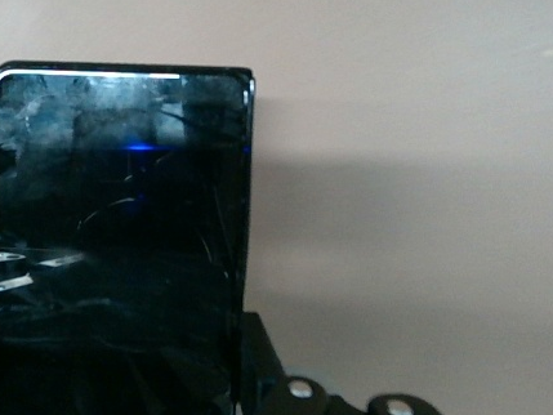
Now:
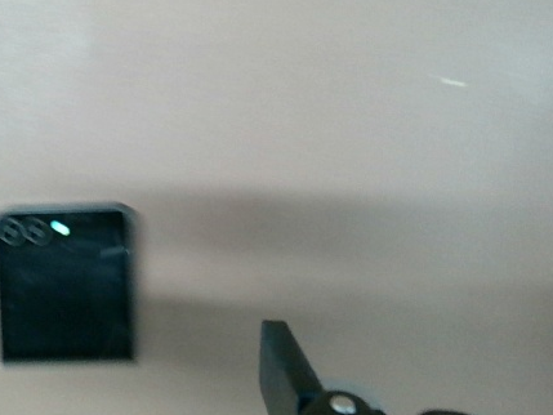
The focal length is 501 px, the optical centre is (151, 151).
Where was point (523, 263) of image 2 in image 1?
out of view
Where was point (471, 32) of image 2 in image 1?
out of view
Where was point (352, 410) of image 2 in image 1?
on the gripper
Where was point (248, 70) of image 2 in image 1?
[288, 40]
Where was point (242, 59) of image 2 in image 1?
[280, 25]
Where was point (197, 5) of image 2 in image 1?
out of view
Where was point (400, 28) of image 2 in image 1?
out of view
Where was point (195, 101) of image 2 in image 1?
hidden
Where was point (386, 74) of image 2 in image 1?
[488, 39]
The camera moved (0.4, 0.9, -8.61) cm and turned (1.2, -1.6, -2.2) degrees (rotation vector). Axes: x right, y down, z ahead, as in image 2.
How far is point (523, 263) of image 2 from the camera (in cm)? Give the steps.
In image 1: out of view, so can't triangulate
Depth by eye ≈ 26.4 cm
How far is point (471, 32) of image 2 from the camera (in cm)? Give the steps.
In image 1: out of view, so can't triangulate
Depth by eye ≈ 25.9 cm
